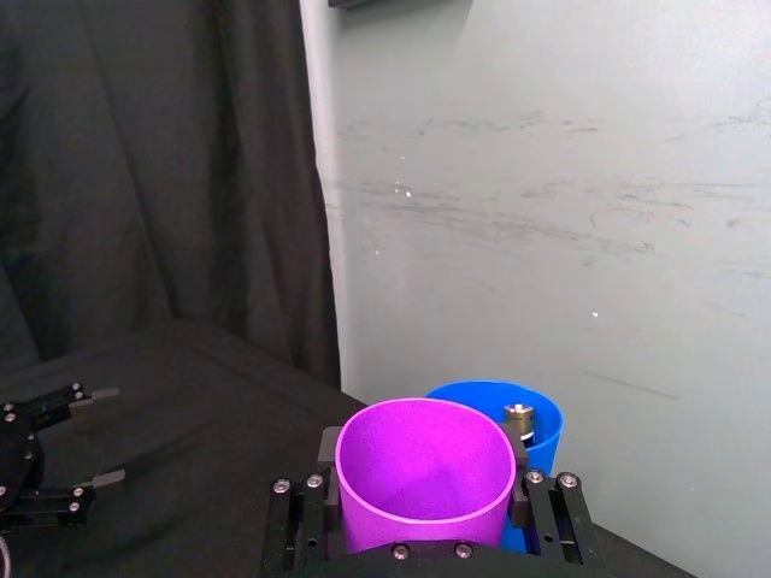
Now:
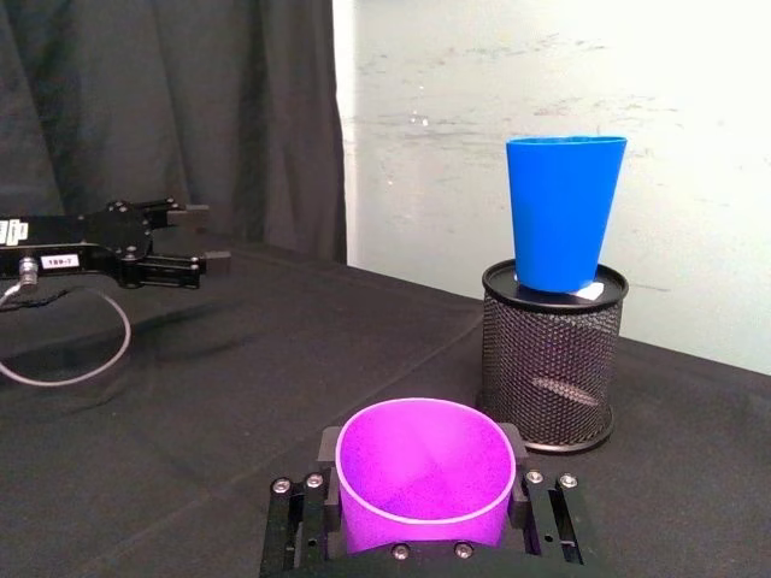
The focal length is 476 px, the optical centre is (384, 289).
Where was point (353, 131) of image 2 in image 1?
[337, 197]
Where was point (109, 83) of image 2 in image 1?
[66, 182]
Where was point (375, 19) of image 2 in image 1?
[352, 84]
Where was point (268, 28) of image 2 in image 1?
[237, 102]
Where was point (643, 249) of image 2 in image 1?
[648, 351]
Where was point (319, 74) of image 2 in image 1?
[296, 143]
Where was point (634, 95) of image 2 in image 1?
[630, 184]
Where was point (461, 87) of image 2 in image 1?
[444, 160]
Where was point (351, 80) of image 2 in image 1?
[332, 144]
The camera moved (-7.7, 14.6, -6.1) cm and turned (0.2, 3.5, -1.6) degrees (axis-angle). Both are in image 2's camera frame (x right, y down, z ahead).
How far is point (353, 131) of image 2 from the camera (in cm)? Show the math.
In image 1: (337, 197)
Lens distortion: small
Corrected for the turn = (337, 197) rotated by (-0.2, -3.5, 1.6) degrees = (310, 196)
Parallax in y = 196 - 131 = 65 px
Pixels from centre = 196 - 289 = -93 px
Depth = (focal length × move down - pixels from centre × move ahead) / parallax = (476 × 14.6 - (-93) × (-6.1)) / 65 = (6949.6 - 567.3) / 65 = 6382.3 / 65 = 98.2 cm
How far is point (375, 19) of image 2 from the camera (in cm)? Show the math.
In image 1: (352, 84)
Lens distortion: small
Corrected for the turn = (352, 84) rotated by (-0.2, -3.5, 1.6) degrees = (328, 84)
Parallax in y = 84 - 19 = 65 px
Pixels from centre = 84 - 289 = -205 px
Depth = (focal length × move down - pixels from centre × move ahead) / parallax = (476 × 14.6 - (-205) × (-6.1)) / 65 = (6949.6 - 1250.5) / 65 = 5699.1 / 65 = 87.7 cm
